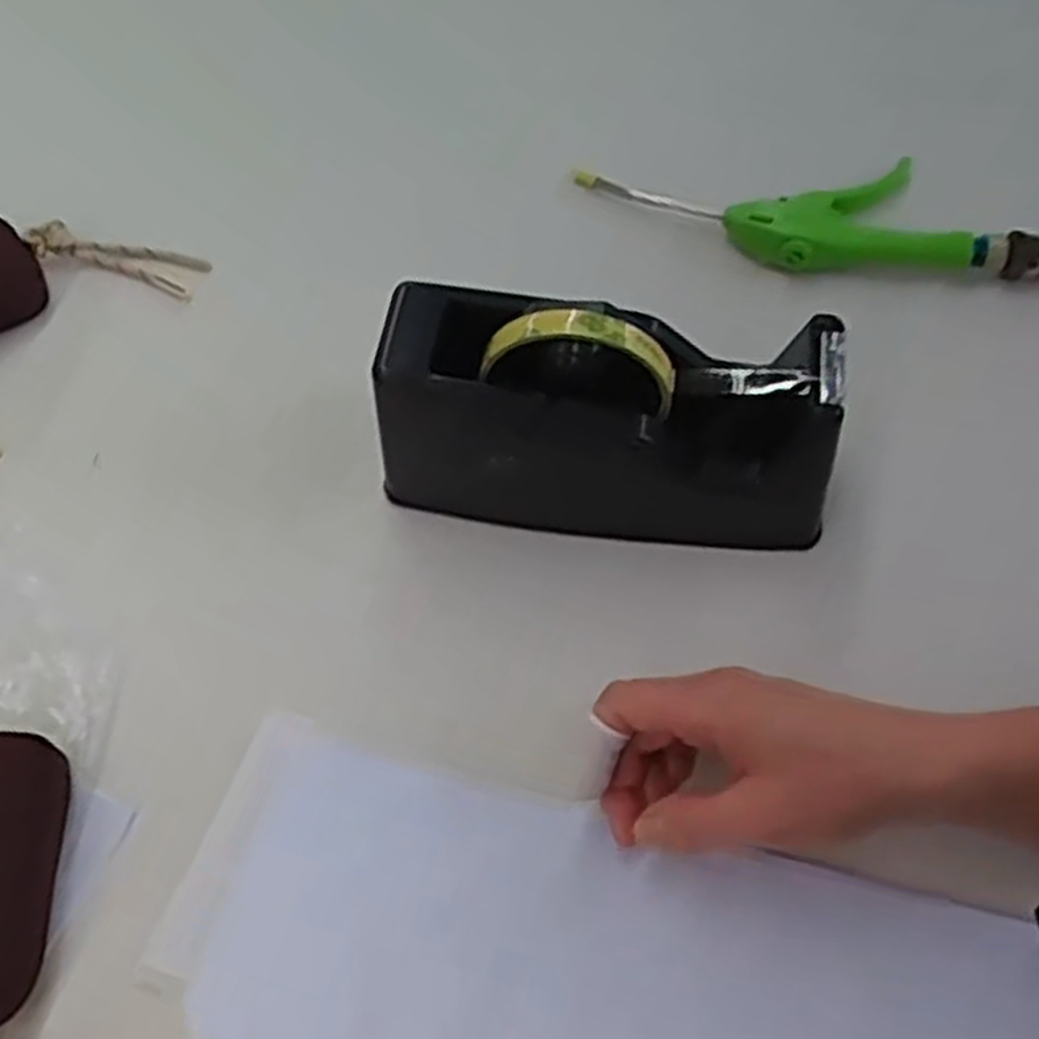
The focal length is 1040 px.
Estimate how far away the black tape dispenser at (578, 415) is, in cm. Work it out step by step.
Edge pixels: (374, 400), (839, 436)
Actual span ≈ 21.2 cm
Apparent span = √((839 - 374)² + (436 - 400)²) = 466 px
Distance = focal length × actual span / apparent span = 1040 × 21.2 / 466 = 47.3 cm
